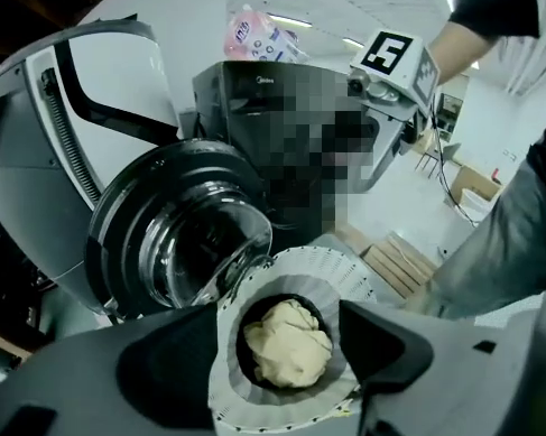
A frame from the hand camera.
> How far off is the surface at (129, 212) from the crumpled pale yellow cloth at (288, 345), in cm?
53.0 cm.
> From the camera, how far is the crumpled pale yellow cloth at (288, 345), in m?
0.441 m.
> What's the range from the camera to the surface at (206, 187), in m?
0.301 m.
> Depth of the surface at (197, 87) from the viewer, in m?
0.526 m.
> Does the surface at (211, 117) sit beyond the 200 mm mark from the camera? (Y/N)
Y.
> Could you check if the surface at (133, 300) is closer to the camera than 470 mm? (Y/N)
Y.
